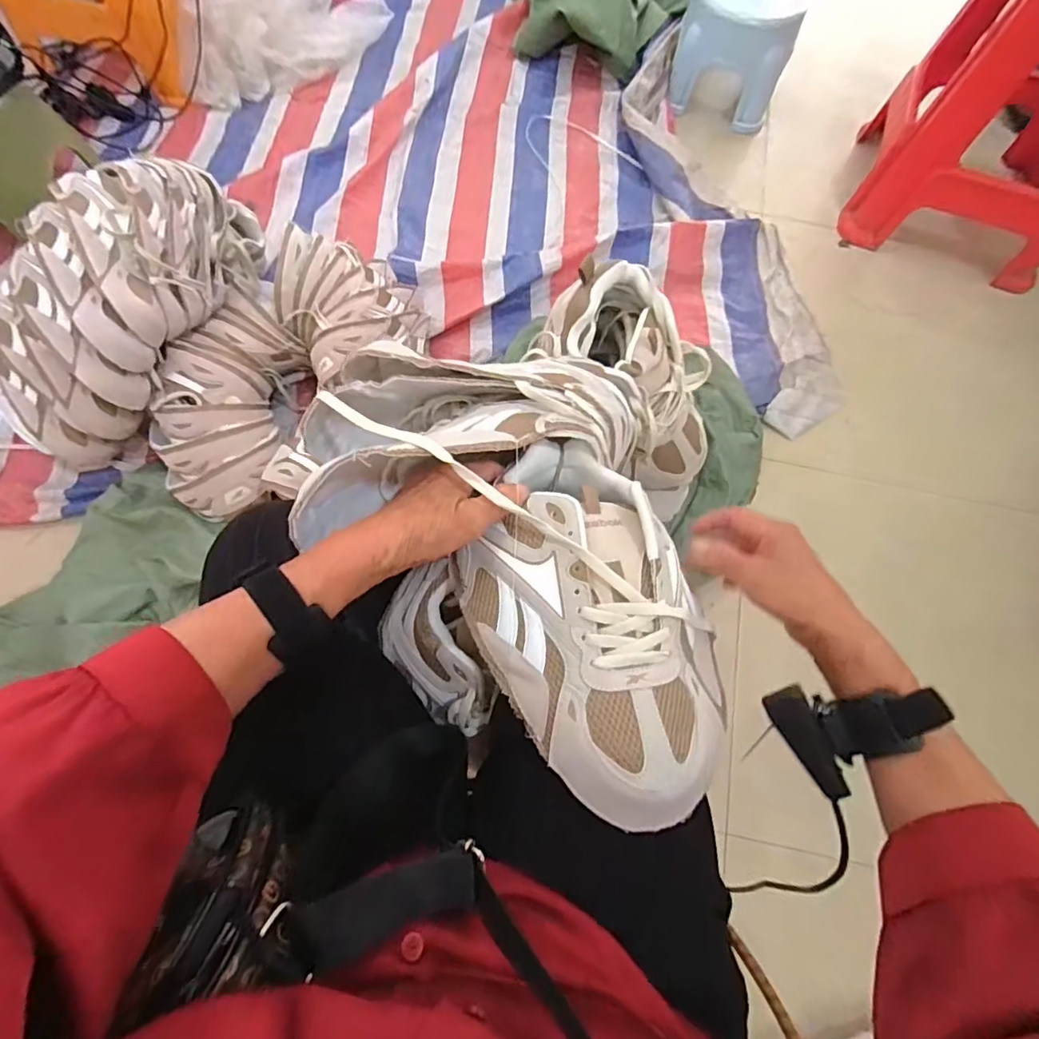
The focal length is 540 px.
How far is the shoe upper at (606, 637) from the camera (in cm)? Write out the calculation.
Endpoints: (512, 466), (688, 818)
Physical size: about 27.9 cm
Size in the image = sqrt((688 - 512)^2 + (818 - 466)^2) = 394 px
Distance from the camera = focal length * physical size / size in the image = 540 * 27.9 / 394 = 38.2 cm
